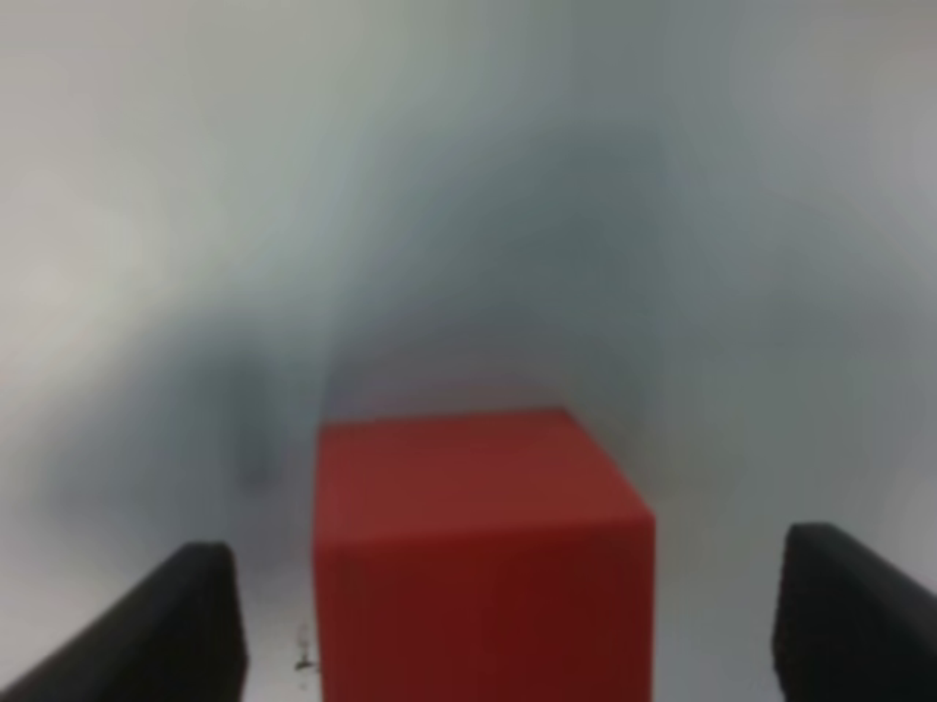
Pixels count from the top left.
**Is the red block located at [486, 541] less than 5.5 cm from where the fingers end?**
yes

